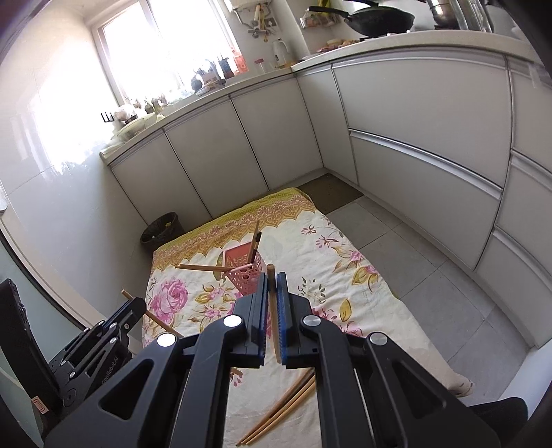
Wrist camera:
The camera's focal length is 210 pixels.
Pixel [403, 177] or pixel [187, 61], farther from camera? Looks like pixel [187, 61].
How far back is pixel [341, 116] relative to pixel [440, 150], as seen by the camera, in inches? Just about 16.5 in.
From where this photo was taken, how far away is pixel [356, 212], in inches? Estimated at 41.3 in.
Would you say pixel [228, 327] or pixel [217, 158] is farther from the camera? I think pixel [217, 158].
